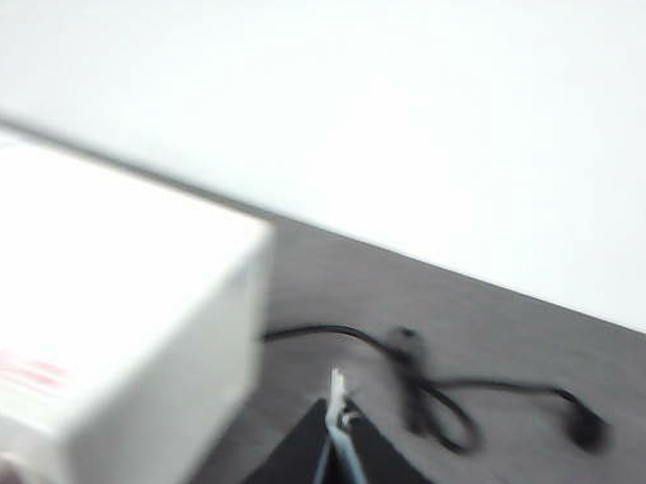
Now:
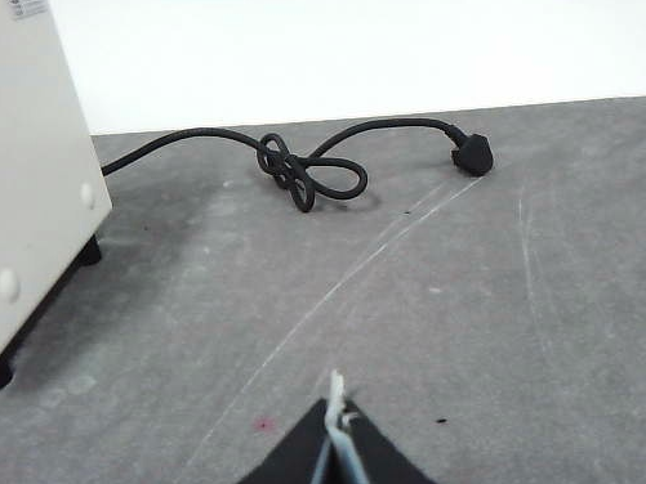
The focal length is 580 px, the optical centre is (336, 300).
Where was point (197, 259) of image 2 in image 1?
hidden
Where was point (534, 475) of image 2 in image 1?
out of view
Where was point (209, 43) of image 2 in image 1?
[396, 181]
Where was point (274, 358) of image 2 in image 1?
out of view
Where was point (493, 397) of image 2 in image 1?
out of view
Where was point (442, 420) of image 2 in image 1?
out of view
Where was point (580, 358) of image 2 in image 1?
out of view
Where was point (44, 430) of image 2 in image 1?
out of view
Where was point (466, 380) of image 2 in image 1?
out of view
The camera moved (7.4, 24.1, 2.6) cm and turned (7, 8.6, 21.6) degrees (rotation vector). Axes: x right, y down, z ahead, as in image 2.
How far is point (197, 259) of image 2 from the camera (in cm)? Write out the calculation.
Same point in image 1: hidden, so can't triangulate
Depth by eye: about 44.6 cm
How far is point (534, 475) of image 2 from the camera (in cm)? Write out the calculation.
Same point in image 1: out of view, so can't triangulate
Depth by eye: about 25.5 cm
